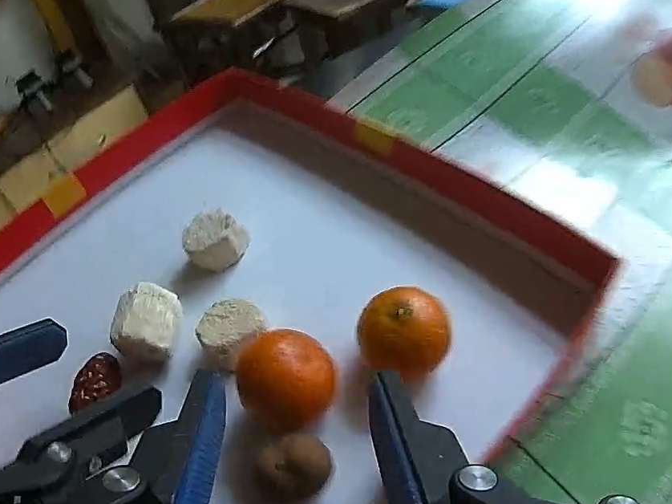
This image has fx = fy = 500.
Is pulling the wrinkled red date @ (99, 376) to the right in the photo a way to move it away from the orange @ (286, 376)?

No.

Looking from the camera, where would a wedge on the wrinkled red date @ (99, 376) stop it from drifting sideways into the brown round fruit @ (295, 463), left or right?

Right.

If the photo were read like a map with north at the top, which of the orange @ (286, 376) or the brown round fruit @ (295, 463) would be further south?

The brown round fruit.

